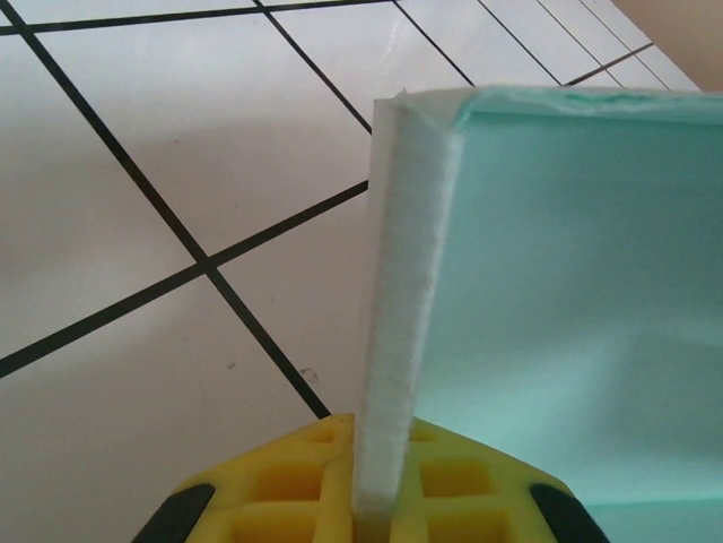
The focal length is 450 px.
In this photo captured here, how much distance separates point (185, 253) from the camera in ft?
0.429

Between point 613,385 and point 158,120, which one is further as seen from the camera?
point 158,120

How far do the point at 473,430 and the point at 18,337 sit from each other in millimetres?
111

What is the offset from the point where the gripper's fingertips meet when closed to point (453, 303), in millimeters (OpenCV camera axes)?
(19, -28, 2)

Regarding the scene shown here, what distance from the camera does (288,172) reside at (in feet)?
0.539

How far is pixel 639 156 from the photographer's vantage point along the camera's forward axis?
0.083 meters

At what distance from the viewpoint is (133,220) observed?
0.422 feet

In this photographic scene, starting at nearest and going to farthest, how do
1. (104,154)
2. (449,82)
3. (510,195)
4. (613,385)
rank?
(510,195)
(613,385)
(104,154)
(449,82)

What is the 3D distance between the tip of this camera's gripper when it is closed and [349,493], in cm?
3.0

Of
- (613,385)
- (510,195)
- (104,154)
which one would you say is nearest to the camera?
(510,195)

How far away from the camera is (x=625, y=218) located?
89mm

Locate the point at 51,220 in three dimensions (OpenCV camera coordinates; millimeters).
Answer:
(-82, -14, 118)

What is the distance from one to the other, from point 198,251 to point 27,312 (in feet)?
0.146

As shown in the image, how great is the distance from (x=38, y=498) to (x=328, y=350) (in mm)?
76

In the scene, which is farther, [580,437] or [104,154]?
[104,154]

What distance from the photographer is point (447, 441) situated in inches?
3.05

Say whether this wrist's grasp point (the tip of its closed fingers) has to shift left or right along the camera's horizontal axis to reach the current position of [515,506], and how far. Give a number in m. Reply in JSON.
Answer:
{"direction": "right", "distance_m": 0.019}

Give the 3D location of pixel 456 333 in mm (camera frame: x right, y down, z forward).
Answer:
(22, 13, 99)

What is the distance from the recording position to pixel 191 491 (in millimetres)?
62

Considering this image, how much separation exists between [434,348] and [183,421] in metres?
0.064

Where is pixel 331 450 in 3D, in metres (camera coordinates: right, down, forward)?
(-0.005, 0.029, 0.074)

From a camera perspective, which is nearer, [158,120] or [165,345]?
[165,345]

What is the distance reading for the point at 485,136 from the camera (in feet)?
0.261

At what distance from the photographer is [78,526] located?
0.091 m

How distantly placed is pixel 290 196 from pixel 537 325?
96mm

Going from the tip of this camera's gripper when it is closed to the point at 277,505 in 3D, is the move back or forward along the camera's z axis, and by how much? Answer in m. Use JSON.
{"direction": "back", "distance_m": 0.035}

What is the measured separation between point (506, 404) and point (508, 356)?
0.014m
